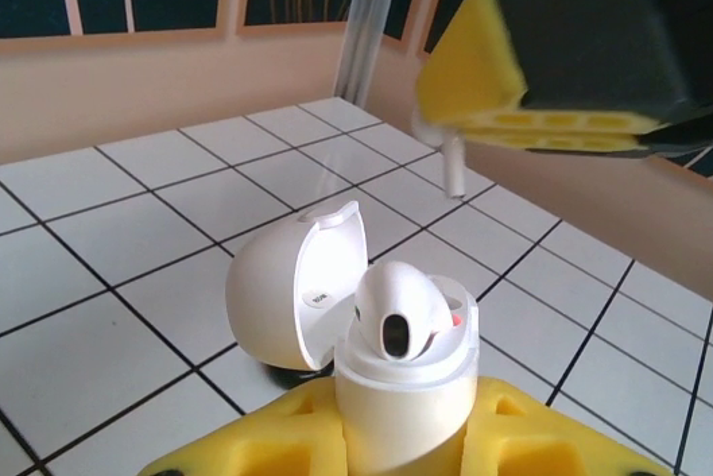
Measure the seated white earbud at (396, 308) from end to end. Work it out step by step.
True size ≈ 1.3 cm
Opposite edges: (366, 272), (427, 344)
Size in the image = sqrt((427 - 366)^2 + (344 - 272)^2) = 94 px
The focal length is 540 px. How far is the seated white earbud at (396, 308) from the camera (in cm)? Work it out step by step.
Depth = focal length * true size / size in the image = 540 * 1.3 / 94 = 7.5 cm
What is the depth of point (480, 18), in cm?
13.3
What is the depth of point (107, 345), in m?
0.357
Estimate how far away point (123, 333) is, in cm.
36.8
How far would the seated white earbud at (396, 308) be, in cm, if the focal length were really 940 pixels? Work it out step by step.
Depth = focal length * true size / size in the image = 940 * 1.3 / 94 = 13.0 cm
